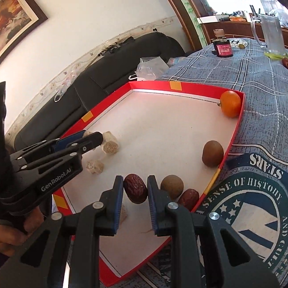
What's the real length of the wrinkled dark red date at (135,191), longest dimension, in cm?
2.8
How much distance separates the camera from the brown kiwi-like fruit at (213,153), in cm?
11.2
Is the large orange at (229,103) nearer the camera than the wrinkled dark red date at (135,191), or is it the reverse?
wrinkled dark red date
